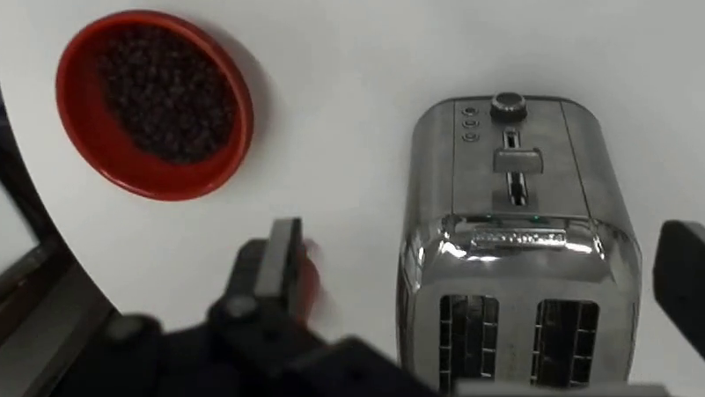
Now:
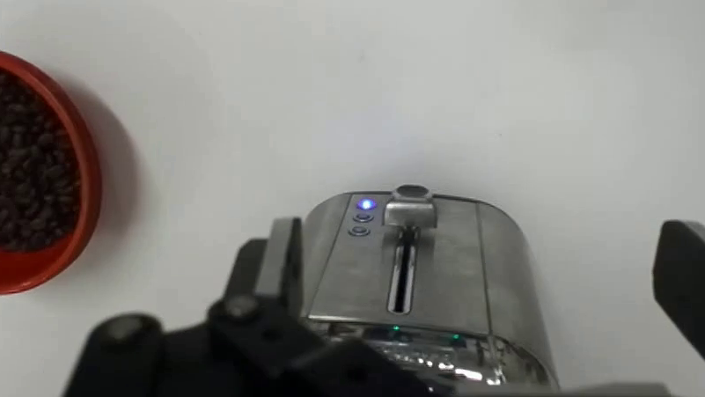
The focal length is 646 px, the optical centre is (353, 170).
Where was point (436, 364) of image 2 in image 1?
[551, 242]
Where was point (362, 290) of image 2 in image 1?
[486, 189]
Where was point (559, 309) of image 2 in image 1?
[627, 178]
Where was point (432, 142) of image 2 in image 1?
[520, 51]
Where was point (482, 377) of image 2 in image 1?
[585, 247]
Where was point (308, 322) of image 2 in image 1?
[451, 217]
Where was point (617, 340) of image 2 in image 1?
[675, 199]
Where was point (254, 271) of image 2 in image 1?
on the gripper
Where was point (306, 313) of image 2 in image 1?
[448, 211]
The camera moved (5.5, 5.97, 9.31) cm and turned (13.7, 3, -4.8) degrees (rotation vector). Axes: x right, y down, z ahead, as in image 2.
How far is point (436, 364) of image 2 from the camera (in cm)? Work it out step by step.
In image 1: (551, 242)
Lens distortion: small
With the camera's turn undone = (551, 242) rotated by (-13.7, -3, 4.8) degrees = (512, 420)
Parallax in x = 512 - 436 = 76 px
Pixels from centre = 512 - 353 = 159 px
Depth = (focal length * move right - pixels from centre * move ahead) / parallax = (646 * 5.5 - 159 * 9.31) / 76 = (3553 - 1480.29) / 76 = 2072.71 / 76 = 27.3 cm
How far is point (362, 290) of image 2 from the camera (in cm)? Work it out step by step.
In image 1: (486, 189)
Lens distortion: small
With the camera's turn undone = (486, 189) rotated by (-13.7, -3, 4.8) degrees = (447, 357)
Parallax in x = 447 - 362 = 85 px
Pixels from centre = 447 - 353 = 94 px
Depth = (focal length * move right - pixels from centre * move ahead) / parallax = (646 * 5.5 - 94 * 9.31) / 85 = (3553 - 875.14) / 85 = 2677.86 / 85 = 31.5 cm
